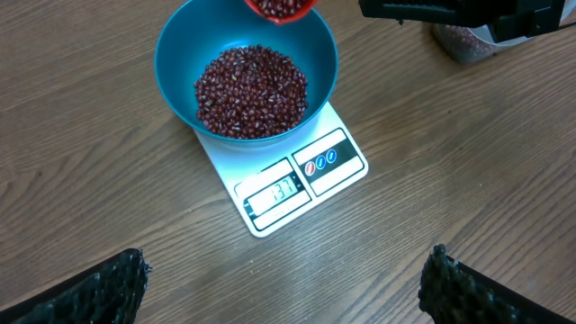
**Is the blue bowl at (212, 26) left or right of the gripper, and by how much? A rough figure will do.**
8 cm left

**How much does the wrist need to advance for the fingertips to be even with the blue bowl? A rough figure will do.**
About 28 cm

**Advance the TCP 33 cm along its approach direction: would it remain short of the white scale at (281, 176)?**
No

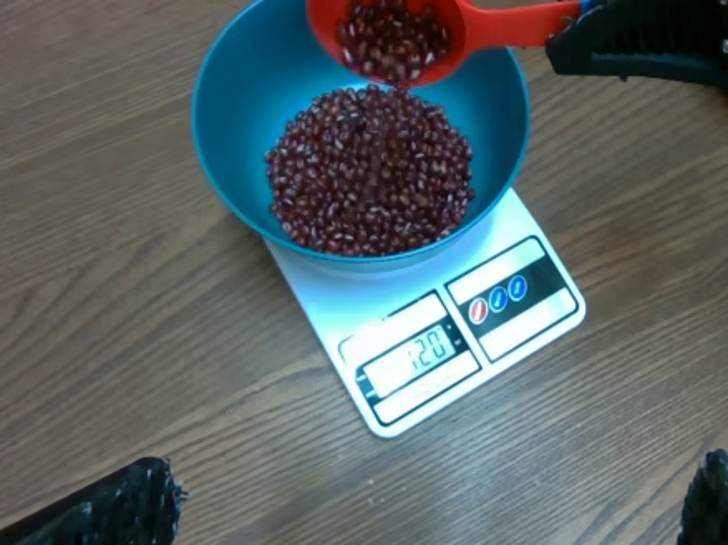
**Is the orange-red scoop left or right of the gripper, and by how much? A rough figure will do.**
3 cm right

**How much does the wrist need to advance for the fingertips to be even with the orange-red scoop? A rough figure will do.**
About 16 cm

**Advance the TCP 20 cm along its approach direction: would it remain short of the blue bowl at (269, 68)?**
Yes

